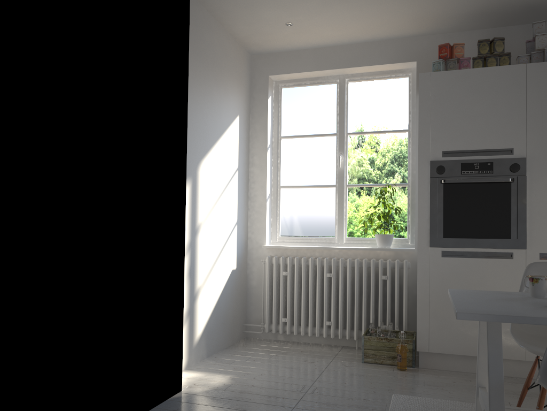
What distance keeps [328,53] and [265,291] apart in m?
2.16

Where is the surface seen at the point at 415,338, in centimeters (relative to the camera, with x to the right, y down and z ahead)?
(107, 86, 356)

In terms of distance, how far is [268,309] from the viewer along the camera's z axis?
13.4 feet

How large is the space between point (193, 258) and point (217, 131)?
1.04 m

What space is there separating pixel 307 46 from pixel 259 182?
126cm

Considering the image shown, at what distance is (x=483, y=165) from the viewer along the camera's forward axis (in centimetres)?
322

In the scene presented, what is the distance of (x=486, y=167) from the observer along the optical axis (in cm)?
322

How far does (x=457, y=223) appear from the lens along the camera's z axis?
328 centimetres

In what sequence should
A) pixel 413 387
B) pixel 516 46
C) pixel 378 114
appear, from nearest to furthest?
pixel 413 387 → pixel 516 46 → pixel 378 114

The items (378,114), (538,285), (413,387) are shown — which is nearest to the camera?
(538,285)

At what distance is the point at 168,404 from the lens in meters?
2.56

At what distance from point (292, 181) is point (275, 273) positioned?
35.3 inches

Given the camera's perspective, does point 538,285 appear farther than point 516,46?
No

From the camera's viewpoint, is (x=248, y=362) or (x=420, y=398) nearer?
(x=420, y=398)

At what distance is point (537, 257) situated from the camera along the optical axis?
3.11 metres

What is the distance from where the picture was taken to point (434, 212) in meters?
3.31

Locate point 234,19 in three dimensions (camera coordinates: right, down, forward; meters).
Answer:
(-0.30, -1.57, 3.64)

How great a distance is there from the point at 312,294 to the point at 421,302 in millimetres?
957

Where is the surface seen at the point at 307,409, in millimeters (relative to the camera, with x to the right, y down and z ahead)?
(181, 983, 2520)

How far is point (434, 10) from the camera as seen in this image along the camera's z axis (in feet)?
11.3

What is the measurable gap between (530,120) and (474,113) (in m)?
0.35

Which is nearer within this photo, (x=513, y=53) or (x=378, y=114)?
(x=513, y=53)

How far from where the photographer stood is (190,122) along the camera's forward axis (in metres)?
3.27
